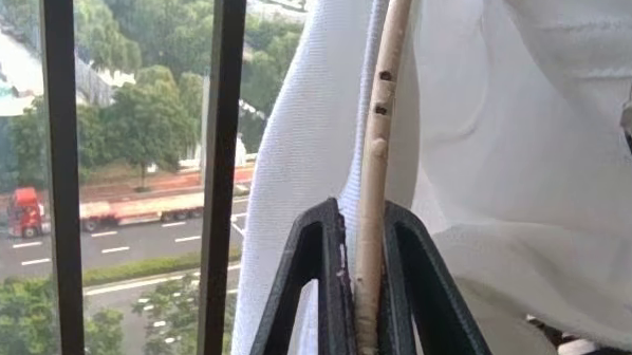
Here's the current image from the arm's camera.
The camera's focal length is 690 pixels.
**So how far away from us is the point at [125, 318] in this picture?**
About 635 mm.

**Depth estimate for the point at [95, 6], please.**
About 529 mm.

**Measured from the camera, is the point at [54, 236] farther than the point at [194, 188]? Write 1 for yes and 0 for no.**
0

**Quick one: depth of the point at [212, 147]?**
About 595 mm.

**camera to the point at [96, 13] distance pls**
About 531 mm.

**Straight-line distance, the point at [125, 318] to the point at [194, 188]?**
About 142 mm.

**For this image, determine the depth of the point at [103, 96].**
About 554 mm.

